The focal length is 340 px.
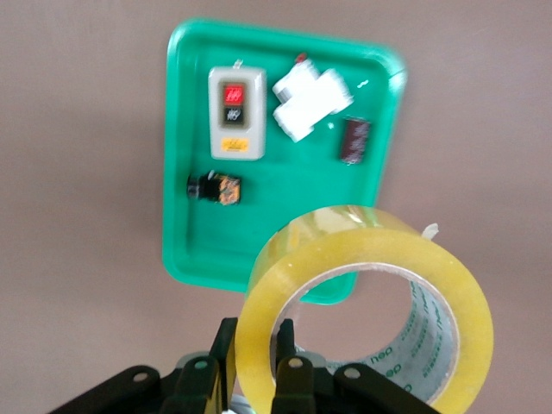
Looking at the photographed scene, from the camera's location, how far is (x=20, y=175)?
1.504ft

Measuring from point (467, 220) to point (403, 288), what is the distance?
0.425 ft

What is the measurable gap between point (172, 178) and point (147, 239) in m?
0.119

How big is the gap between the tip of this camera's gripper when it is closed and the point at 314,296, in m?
0.316

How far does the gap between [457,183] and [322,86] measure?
0.710ft

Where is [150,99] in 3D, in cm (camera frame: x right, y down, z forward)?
(-15.9, -13.8, 41.3)

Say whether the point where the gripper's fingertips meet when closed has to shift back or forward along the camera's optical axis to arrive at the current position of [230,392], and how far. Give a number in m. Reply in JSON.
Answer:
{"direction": "back", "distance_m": 0.027}

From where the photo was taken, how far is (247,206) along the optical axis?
45.2 cm

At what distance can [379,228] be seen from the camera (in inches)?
4.95

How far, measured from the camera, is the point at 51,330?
55.1cm

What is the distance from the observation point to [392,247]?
12.7cm

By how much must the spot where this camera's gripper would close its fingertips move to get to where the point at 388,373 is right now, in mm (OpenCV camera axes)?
(66, 20, 3)

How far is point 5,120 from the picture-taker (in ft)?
1.420

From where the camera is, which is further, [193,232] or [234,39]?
[193,232]

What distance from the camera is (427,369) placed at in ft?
0.498

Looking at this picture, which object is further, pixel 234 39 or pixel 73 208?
pixel 73 208

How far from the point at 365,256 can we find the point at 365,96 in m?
0.314

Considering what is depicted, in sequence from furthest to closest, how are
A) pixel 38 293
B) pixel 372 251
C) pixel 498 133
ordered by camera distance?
pixel 38 293 → pixel 498 133 → pixel 372 251

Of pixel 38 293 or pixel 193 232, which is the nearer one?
pixel 193 232

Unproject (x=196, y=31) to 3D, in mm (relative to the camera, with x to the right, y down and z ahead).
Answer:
(-90, -195, 362)

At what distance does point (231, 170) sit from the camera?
0.436 meters

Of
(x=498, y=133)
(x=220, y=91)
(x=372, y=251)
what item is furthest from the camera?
(x=498, y=133)

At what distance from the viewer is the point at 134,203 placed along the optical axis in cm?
46.3

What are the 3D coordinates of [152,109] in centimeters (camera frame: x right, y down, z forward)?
(-15.8, -12.6, 41.7)

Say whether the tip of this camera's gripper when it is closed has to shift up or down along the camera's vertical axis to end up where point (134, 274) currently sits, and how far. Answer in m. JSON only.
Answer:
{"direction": "down", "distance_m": 0.034}

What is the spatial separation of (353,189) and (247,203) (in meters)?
0.140

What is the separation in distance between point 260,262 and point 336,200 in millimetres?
305
